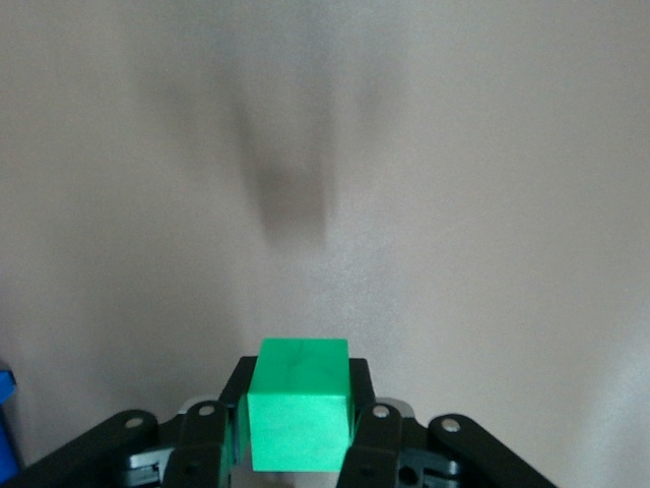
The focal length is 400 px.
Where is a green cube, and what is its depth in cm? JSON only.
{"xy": [302, 403], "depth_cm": 12.7}
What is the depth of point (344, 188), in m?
0.232
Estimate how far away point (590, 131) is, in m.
0.219
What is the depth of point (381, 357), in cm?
27.5
